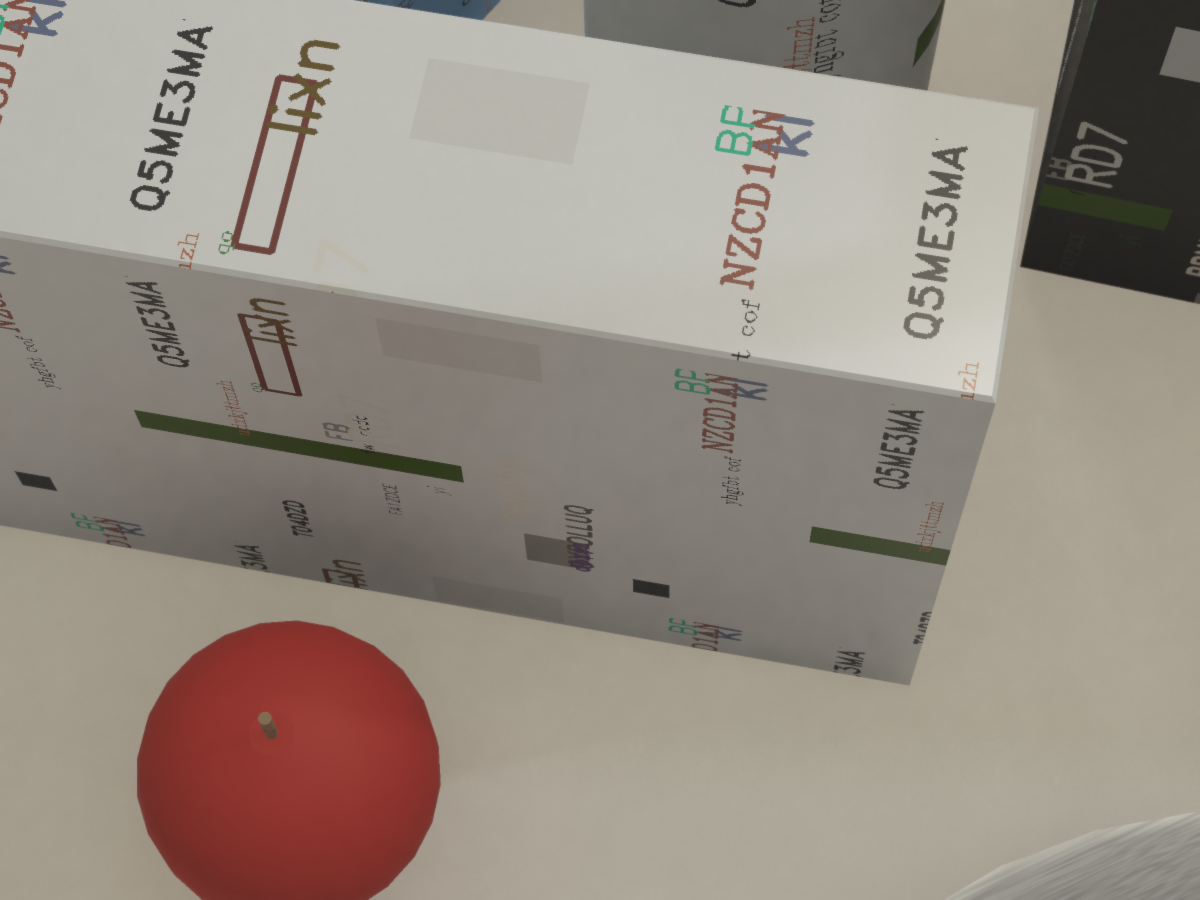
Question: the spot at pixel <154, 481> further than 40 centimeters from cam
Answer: yes

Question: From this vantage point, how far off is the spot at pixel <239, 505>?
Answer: around 55.2 centimeters

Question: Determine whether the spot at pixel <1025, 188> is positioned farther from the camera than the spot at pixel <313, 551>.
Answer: no

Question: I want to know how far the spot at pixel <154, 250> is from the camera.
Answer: around 44.7 centimeters

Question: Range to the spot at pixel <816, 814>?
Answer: around 56.8 centimeters

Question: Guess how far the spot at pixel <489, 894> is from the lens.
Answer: around 56.3 centimeters

